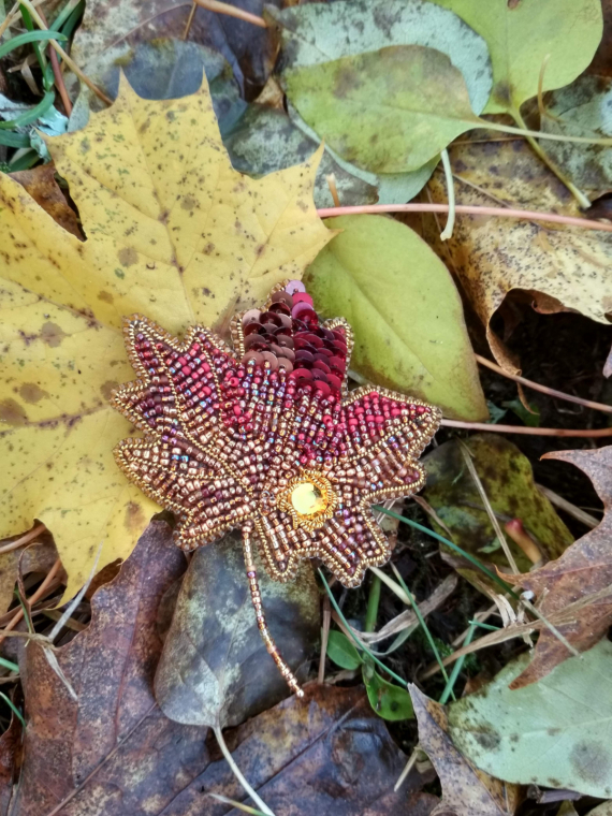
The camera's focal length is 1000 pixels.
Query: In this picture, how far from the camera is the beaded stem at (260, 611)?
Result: It's roughly 189 millimeters from the lens.
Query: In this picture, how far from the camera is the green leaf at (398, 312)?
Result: It's roughly 198 millimeters from the lens.
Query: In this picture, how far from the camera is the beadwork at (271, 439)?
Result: It's roughly 189 millimeters from the lens.
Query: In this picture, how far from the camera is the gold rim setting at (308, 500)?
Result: It's roughly 190 millimeters from the lens.
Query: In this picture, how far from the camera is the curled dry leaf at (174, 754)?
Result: It's roughly 189 millimeters from the lens.
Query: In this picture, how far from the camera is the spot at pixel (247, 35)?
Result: It's roughly 206 millimeters from the lens.
